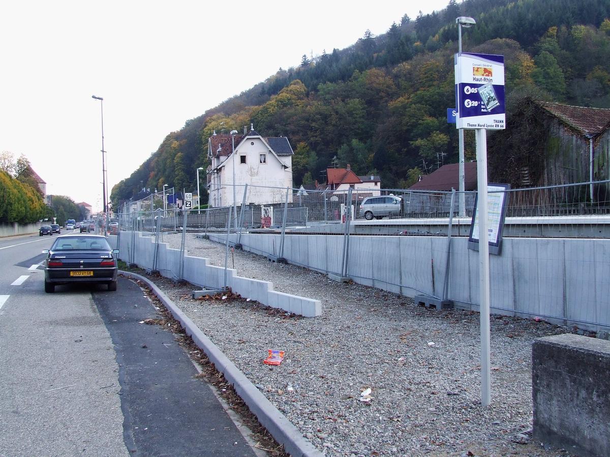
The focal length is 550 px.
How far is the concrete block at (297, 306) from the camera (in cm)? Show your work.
Edge pixels: (294, 295), (297, 315)
Physical size ≈ 35.5 cm
Apparent size = √((297 - 294)² + (315 - 295)²) = 20 px
Distance = focal length · physical size / apparent size = 550 · 35.5 / 20 = 976.2 cm
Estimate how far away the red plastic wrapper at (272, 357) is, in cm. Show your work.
Edge pixels: (264, 359), (283, 359)
Physical size ≈ 23.6 cm
Apparent size = 283 - 264 = 19 px
Distance = focal length · physical size / apparent size = 550 · 23.6 / 19 = 683.2 cm
